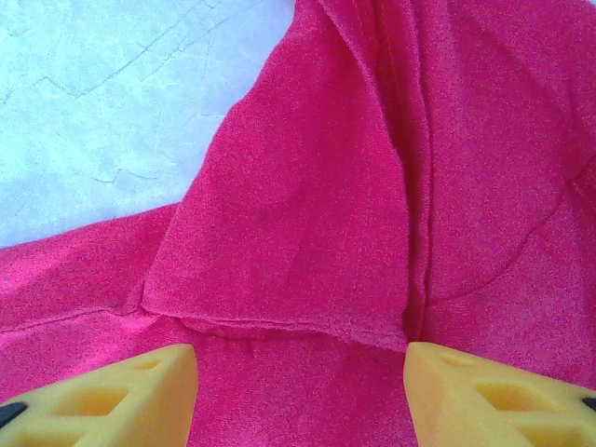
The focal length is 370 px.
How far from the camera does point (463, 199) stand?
0.119 meters

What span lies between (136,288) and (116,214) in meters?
0.034

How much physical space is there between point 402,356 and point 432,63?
0.329 ft

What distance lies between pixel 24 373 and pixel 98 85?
136 millimetres

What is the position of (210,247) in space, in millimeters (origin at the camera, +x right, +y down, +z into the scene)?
(-30, 8, 133)

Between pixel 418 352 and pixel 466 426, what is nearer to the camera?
pixel 466 426

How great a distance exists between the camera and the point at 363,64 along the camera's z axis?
0.120m

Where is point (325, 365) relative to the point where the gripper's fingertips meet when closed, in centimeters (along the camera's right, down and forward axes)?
(1.0, 1.7, 4.3)

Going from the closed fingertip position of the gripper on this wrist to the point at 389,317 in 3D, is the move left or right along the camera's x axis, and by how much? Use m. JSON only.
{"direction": "right", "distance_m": 0.031}

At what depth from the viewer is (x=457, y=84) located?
12.0 cm

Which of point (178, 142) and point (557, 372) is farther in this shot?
point (178, 142)

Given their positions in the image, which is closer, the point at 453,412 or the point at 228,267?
the point at 453,412

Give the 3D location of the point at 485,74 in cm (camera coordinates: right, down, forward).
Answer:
(6.4, -5.0, 12.1)

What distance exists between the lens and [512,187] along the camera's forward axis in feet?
0.398

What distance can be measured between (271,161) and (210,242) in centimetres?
3.7

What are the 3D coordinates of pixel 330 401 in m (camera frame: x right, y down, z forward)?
(0.014, 0.066, 0.136)

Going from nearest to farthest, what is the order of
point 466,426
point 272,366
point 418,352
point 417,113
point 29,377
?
point 466,426
point 418,352
point 417,113
point 272,366
point 29,377

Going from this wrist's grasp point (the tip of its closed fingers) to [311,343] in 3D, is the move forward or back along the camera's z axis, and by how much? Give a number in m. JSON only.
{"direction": "forward", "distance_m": 0.045}

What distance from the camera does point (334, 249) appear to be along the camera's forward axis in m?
0.128

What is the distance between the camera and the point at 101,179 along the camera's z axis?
0.160 m

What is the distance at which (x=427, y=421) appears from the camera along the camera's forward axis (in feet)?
0.257

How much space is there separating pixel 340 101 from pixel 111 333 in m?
0.136

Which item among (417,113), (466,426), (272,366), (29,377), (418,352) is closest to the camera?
(466,426)

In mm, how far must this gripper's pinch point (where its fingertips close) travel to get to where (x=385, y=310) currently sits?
43

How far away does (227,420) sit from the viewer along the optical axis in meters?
0.145

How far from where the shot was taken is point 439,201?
120mm
